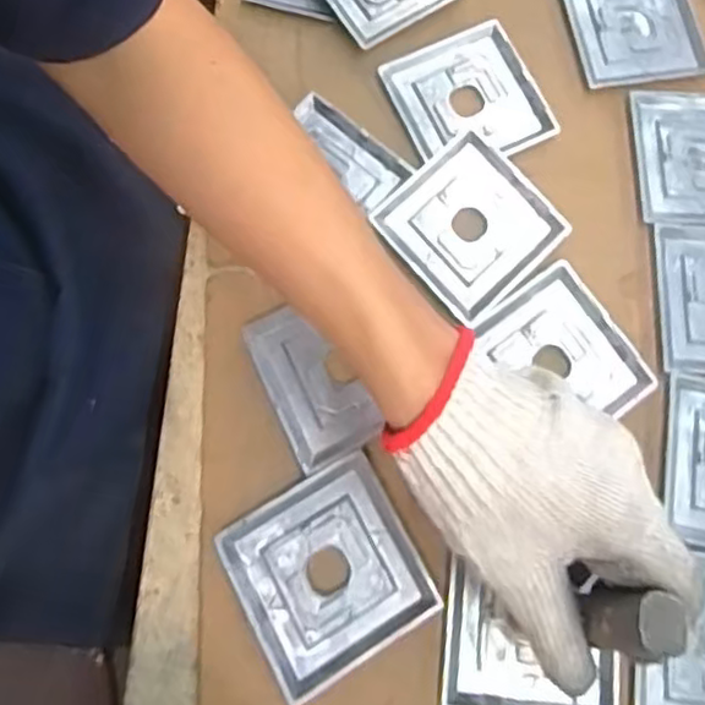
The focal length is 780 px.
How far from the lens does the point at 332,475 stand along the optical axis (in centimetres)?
45.6

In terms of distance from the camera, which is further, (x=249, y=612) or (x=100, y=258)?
(x=100, y=258)

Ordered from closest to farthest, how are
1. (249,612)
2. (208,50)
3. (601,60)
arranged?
(208,50) → (249,612) → (601,60)

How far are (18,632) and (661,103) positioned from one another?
52.7 cm

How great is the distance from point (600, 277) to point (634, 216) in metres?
0.05

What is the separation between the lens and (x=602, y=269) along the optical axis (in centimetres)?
47.1

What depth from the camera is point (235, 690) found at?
44.7 cm

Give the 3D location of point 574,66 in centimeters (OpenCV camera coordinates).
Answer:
(15.0, -19.3, 48.8)

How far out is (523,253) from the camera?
471 millimetres

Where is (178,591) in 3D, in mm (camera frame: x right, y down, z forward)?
(-90, 117, 454)

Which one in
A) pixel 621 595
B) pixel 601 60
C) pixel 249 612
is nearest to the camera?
pixel 621 595

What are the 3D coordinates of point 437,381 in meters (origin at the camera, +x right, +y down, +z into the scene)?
(0.038, 0.009, 0.350)

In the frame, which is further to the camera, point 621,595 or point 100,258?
point 100,258

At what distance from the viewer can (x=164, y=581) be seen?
45.5cm

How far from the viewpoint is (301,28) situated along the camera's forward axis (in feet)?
1.60

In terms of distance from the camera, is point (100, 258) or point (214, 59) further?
point (100, 258)

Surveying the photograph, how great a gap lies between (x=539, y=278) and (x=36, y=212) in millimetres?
312

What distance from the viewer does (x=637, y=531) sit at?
0.34 metres

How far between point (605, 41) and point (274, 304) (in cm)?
28.5

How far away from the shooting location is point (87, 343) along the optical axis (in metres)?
0.50

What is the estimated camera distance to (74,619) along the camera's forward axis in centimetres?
52.6

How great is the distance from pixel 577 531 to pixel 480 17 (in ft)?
1.08

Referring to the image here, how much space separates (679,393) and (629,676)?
0.493ft
